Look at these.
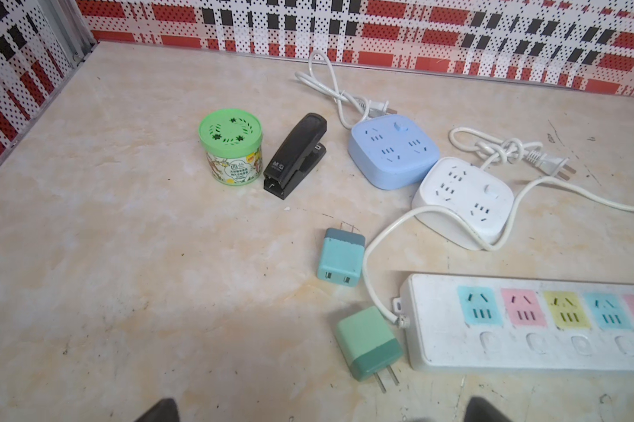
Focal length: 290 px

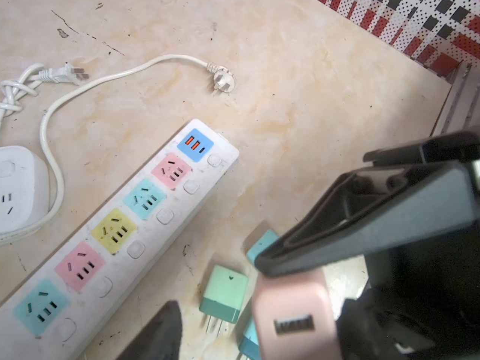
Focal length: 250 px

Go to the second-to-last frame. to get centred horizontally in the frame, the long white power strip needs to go left.
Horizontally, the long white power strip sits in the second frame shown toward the left.
